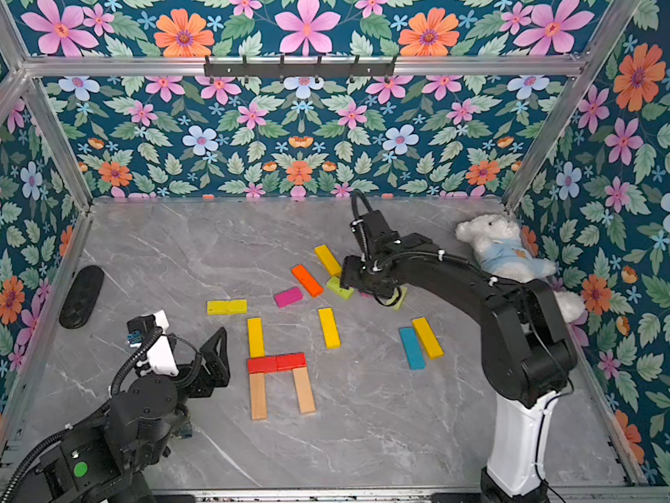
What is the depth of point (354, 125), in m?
1.092
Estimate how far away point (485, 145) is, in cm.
113.6
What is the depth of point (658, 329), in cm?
81.0
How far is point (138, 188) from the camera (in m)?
1.239
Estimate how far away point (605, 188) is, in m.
0.927
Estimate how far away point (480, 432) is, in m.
0.847
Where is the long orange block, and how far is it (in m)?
(299, 271), 1.074 m
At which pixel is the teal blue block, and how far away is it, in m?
(416, 358), 0.940 m
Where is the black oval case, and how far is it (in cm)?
(83, 293), 100.6 cm
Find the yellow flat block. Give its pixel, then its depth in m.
(239, 306), 1.010 m
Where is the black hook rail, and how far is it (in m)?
(319, 69), 0.938 m
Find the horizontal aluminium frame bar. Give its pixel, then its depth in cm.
(30, 66), 95.1 cm
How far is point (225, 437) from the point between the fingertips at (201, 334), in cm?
25.9
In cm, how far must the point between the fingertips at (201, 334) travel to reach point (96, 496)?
26.4
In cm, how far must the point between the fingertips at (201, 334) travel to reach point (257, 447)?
27.5
